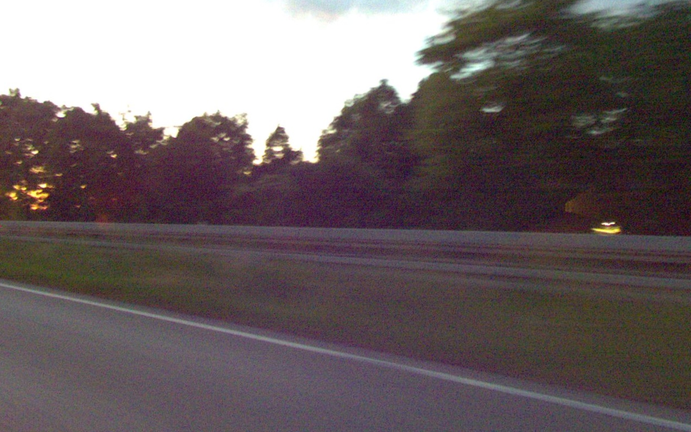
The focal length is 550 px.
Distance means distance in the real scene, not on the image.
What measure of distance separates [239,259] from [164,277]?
2.34 metres

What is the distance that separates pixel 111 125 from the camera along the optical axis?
35.5 metres

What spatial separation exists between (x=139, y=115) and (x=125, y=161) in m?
3.26

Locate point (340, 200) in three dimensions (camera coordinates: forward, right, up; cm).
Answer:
(2688, -27, 75)

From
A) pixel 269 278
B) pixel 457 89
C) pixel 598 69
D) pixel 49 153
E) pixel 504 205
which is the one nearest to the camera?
pixel 269 278

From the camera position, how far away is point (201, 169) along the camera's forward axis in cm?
3049

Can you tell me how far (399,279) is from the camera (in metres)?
7.67

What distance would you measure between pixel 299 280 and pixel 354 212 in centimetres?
2054

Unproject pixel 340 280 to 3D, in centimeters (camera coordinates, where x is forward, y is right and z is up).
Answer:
(794, -9, -90)

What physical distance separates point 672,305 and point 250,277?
5.69 m

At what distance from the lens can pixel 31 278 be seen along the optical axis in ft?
34.3

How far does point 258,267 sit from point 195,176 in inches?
826

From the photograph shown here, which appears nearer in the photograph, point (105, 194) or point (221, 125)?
point (105, 194)

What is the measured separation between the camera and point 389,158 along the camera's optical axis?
112ft

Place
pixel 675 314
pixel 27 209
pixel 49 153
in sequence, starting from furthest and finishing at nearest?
pixel 27 209 > pixel 49 153 > pixel 675 314

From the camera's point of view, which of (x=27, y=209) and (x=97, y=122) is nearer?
(x=97, y=122)

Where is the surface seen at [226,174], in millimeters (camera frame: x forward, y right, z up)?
(32909, -7243, 2419)

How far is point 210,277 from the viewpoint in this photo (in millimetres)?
9393

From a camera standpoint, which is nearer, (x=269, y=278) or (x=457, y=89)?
(x=269, y=278)

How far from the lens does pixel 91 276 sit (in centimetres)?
1015

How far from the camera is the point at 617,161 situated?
19877mm

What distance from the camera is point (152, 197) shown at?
34.6m

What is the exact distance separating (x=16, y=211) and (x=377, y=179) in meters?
33.7
